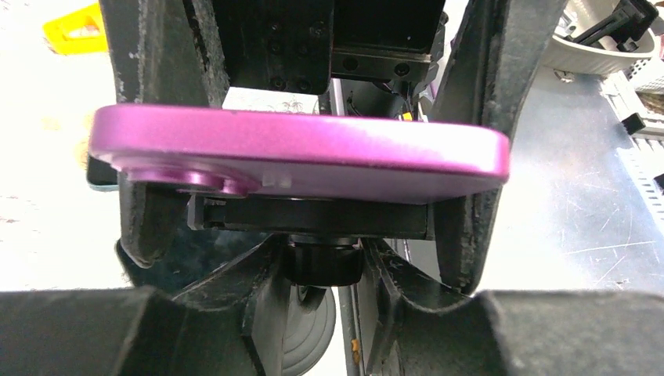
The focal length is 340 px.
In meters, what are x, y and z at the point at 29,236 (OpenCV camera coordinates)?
(-0.261, 0.038, 0.286)

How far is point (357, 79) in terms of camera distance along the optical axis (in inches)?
5.42

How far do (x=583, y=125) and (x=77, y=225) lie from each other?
27.40 inches

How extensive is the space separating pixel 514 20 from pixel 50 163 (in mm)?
394

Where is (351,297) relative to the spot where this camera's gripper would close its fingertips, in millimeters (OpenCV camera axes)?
(19, 84, 178)

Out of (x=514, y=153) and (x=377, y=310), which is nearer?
(x=377, y=310)

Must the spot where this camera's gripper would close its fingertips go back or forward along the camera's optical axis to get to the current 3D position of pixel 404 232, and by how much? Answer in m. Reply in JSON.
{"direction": "back", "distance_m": 0.042}

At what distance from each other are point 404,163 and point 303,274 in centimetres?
7.6

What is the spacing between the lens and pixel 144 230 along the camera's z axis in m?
0.079

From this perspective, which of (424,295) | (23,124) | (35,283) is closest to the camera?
(424,295)

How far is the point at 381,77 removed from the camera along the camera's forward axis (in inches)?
5.23

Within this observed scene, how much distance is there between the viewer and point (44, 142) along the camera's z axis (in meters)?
0.324

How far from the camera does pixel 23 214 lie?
292mm

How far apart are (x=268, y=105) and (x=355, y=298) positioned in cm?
24.5

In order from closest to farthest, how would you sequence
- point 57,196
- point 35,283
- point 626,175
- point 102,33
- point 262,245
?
point 262,245, point 35,283, point 57,196, point 102,33, point 626,175

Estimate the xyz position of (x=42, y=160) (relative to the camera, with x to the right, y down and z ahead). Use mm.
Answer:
(-276, -29, 316)

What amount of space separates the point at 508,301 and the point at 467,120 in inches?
2.20

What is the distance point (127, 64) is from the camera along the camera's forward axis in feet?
0.246

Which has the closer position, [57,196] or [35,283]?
[35,283]

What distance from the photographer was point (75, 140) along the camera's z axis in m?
0.332

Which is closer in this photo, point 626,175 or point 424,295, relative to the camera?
point 424,295

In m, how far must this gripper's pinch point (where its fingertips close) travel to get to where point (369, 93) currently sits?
0.278

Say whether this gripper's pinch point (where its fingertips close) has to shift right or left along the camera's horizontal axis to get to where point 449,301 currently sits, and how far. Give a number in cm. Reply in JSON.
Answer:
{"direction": "right", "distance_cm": 2.6}

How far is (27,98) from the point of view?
0.340 m

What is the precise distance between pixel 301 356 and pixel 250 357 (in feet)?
0.849

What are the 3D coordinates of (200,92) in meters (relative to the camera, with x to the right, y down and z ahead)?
(-0.041, -0.031, 0.104)

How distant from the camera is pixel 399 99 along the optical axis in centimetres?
38.7
